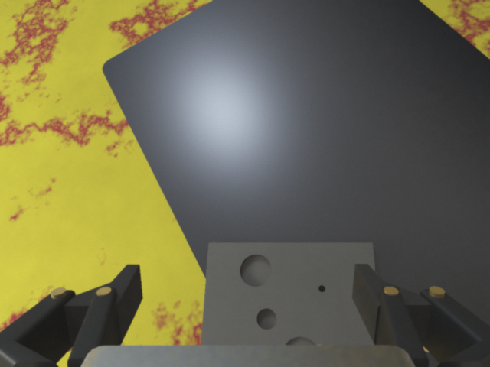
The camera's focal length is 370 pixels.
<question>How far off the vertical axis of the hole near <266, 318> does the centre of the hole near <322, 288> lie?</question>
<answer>4.6cm</answer>
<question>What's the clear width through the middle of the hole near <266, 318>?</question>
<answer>1.5cm</answer>
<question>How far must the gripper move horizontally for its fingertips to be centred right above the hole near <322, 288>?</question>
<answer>3.4cm</answer>
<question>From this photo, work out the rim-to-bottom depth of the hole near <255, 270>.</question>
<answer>0.6cm</answer>
